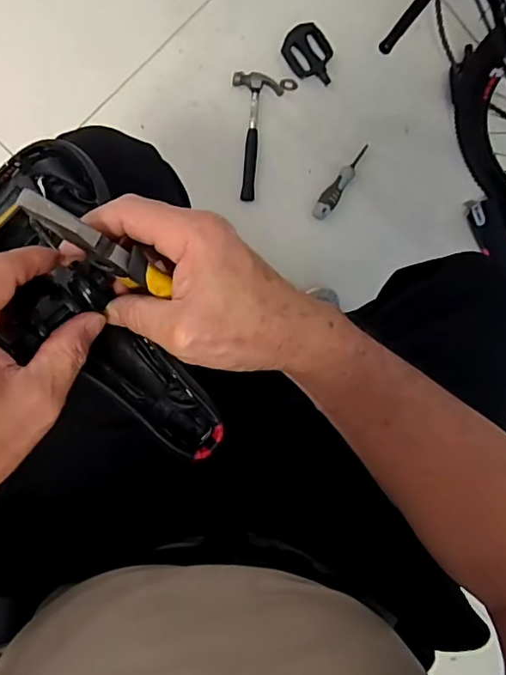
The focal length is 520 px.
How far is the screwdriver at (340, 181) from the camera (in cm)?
99.0
